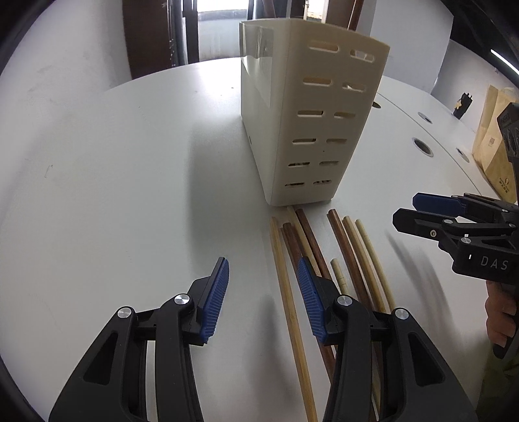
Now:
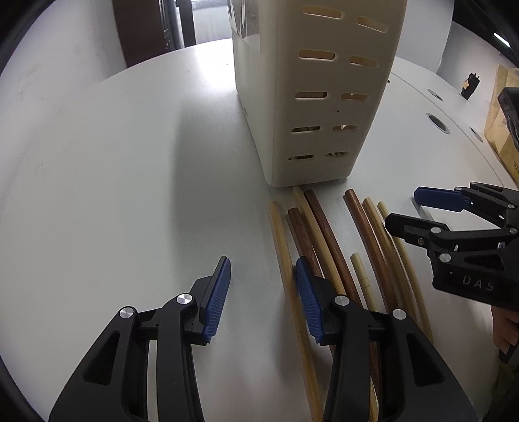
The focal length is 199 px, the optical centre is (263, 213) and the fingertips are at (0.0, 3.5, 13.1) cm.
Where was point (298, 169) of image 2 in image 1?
[291, 193]
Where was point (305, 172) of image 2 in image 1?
[296, 196]
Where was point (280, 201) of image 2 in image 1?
[277, 217]
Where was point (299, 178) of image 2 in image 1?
[292, 199]
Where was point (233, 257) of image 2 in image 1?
[231, 260]
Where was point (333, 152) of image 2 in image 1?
[320, 180]
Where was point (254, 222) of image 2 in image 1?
[255, 234]
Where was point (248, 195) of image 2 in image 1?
[250, 212]
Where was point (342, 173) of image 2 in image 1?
[327, 195]
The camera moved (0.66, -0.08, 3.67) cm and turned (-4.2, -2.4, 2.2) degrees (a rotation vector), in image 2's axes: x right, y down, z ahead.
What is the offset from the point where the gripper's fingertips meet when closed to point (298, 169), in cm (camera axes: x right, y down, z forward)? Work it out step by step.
In image 1: (291, 193)
Lens distortion: small
Corrected for the turn = (291, 193) rotated by (4.2, 2.4, -2.2) degrees = (299, 177)
Parallax in y = 177 - 169 = 8 px, too small to triangulate
Depth by eye ≈ 13.0 cm
Right of the camera = (x - centre x) · depth / focal length = (298 - 263) · 13.0 / 199 = 2.3 cm
Down from the camera = (y - centre y) · depth / focal length = (169 - 213) · 13.0 / 199 = -2.9 cm
From the fingertips = (right, down, depth) - fingertips = (2.3, -2.9, 13.0) - (0.0, 3.5, 13.1) = (2.3, -6.4, -0.1) cm
Would the fingertips close on that exact spot? no
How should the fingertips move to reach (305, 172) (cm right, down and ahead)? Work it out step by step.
In image 1: (296, 196)
Lens distortion: small
Corrected for the turn = (296, 196) rotated by (4.2, 2.4, -2.2) degrees = (304, 180)
Parallax in y = 180 - 172 = 8 px, too small to triangulate
Depth by eye ≈ 13.5 cm
Right of the camera ≈ 3.0 cm
Down from the camera ≈ -2.9 cm
From the fingertips = (right, down, depth) - fingertips = (3.0, -2.9, 13.5) - (0.0, 3.5, 13.1) = (3.0, -6.4, 0.4) cm
Would the fingertips close on that exact spot? no
